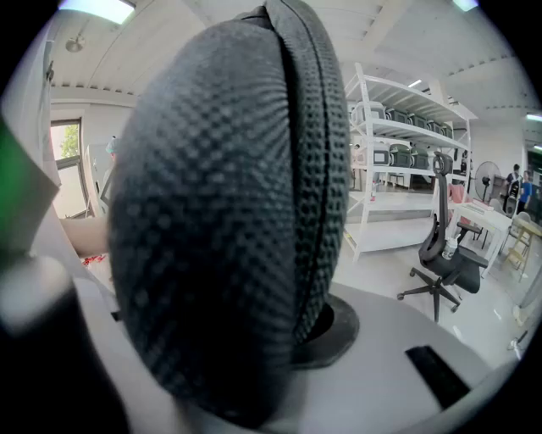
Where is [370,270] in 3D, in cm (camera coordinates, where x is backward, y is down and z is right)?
(-108.9, 61.8, 105.0)

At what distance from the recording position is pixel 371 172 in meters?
0.935

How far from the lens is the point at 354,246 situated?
1.354 meters

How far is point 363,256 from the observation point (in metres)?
1.283

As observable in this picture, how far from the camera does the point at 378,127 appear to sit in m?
0.897

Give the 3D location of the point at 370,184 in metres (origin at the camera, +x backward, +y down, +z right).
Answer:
(-0.971, -0.258, 0.892)

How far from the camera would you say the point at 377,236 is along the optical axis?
1.355 m

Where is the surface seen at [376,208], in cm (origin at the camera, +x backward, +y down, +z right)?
(-104.6, -3.8, 102.6)

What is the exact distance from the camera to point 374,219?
1.696 meters

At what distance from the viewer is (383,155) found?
0.997 m

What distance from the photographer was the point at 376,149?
39.07 inches

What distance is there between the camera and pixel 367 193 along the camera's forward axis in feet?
3.305
